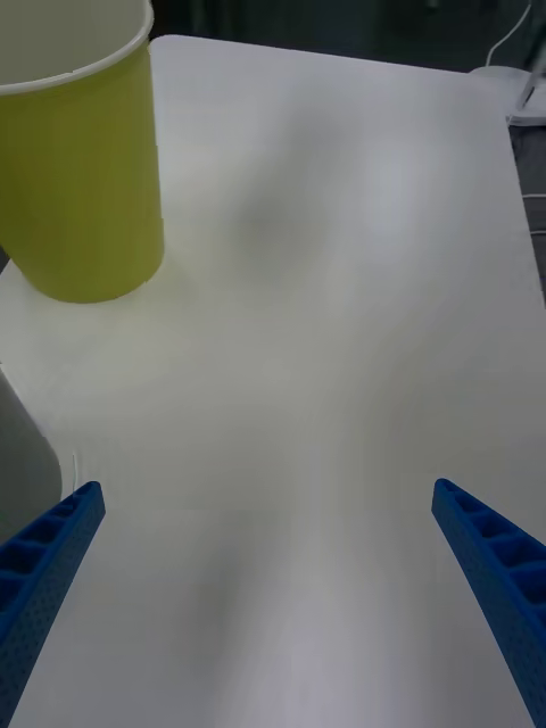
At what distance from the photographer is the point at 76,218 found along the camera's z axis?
372mm

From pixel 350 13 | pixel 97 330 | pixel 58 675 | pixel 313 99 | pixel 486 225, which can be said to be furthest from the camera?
pixel 350 13

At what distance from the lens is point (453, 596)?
341 millimetres

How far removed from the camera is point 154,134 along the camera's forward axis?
1.293ft

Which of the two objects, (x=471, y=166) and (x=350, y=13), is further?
(x=350, y=13)

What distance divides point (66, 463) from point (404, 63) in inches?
108.88

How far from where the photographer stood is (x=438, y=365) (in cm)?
45.1

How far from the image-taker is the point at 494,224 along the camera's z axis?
1.862 feet

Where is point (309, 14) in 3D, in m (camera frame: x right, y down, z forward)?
(0.226, -2.075, 2.607)

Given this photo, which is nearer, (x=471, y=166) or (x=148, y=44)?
(x=148, y=44)

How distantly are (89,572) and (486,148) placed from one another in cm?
73.2

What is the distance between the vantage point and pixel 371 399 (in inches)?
16.82

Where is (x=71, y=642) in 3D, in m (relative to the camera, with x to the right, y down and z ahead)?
(-0.142, 0.195, 0.313)

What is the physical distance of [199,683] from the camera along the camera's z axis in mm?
305

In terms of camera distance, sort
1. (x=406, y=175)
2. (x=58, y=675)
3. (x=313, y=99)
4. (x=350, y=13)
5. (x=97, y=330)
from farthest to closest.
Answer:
(x=350, y=13) → (x=313, y=99) → (x=406, y=175) → (x=97, y=330) → (x=58, y=675)

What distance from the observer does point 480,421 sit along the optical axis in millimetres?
421

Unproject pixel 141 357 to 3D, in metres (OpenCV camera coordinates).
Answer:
(-0.128, -0.008, 0.439)

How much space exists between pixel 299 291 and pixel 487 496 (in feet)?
0.89

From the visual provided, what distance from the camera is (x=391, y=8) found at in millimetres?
2675

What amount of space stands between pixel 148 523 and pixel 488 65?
2.93 metres

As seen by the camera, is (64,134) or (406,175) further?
(406,175)

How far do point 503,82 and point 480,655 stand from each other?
2590mm

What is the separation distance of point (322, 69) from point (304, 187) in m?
0.31
